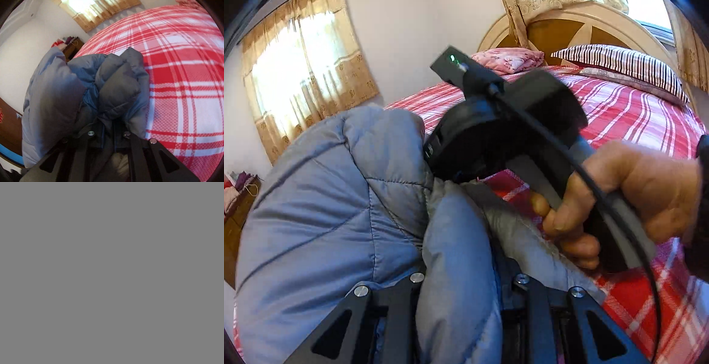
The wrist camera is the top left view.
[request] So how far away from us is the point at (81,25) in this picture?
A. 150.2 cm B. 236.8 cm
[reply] A
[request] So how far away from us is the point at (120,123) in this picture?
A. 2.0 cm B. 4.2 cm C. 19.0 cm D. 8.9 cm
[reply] D
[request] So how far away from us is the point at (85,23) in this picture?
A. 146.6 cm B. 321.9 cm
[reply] A
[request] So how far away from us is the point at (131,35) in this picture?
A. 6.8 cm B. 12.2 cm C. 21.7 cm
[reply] C
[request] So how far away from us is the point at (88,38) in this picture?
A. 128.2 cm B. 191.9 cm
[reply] B
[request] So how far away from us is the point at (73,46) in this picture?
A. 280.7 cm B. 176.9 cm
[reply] B
